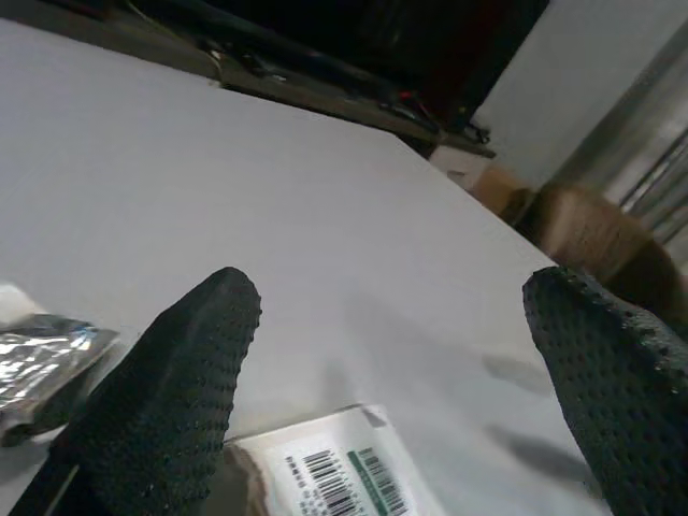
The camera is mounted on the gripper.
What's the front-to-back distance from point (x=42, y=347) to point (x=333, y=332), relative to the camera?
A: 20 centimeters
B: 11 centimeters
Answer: B
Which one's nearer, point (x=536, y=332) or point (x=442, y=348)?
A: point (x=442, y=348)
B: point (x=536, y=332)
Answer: B
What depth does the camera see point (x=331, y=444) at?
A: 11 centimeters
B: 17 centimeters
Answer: B
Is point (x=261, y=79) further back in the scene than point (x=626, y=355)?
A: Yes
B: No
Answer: A
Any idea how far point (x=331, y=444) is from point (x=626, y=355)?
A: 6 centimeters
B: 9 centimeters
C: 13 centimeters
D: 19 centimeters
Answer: C
